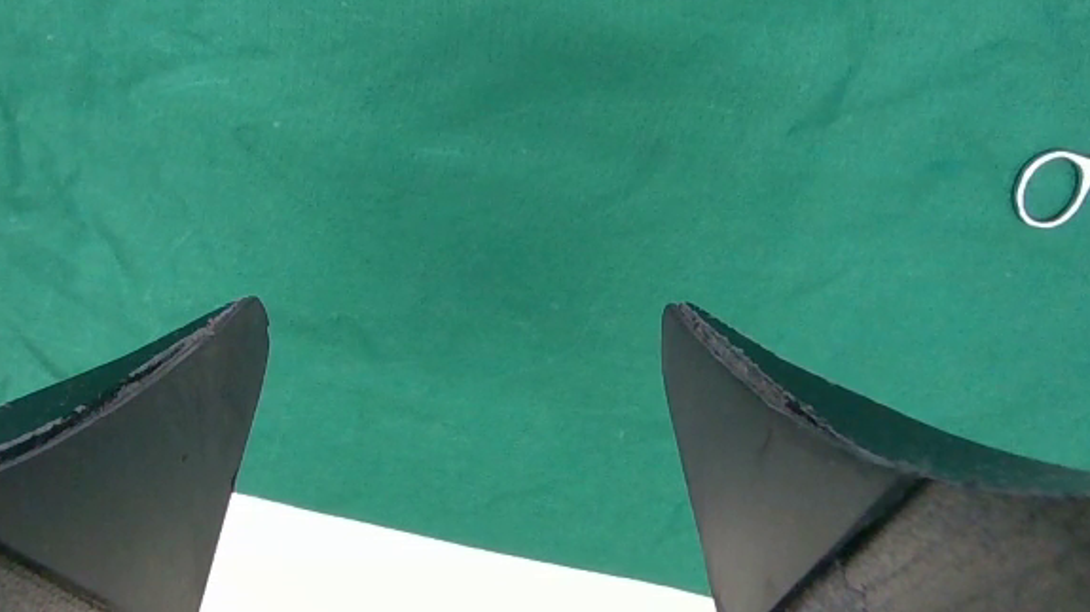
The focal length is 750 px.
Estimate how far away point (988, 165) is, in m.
0.29
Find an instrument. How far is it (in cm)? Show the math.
Location: (1087, 165)
Opposite edges: (1057, 150), (1057, 226)
Span in the image = 226 - 150 = 76 px
True span ≈ 3.1 cm
Distance = focal length · true span / span in the image = 750 · 3.1 / 76 = 30.6 cm
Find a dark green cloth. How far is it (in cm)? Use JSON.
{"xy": [471, 65], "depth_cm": 27.4}
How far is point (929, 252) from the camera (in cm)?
29.7
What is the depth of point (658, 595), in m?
0.35
